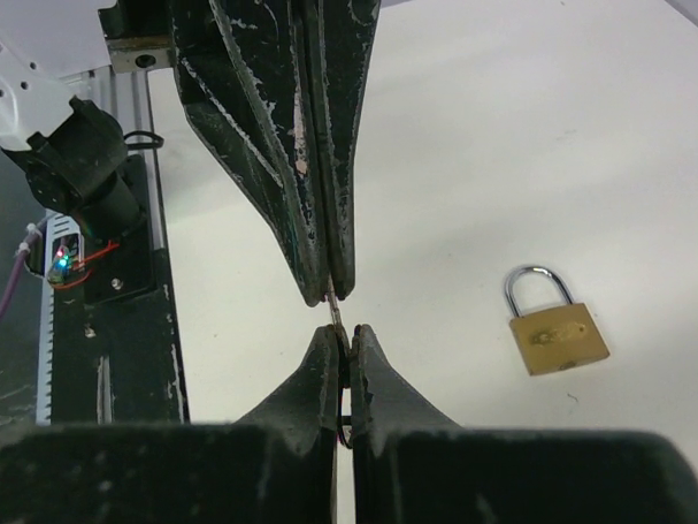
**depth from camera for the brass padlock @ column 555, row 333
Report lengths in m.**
0.414 meters from the camera.

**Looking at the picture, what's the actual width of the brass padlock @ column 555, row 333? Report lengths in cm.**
6.6 centimeters wide.

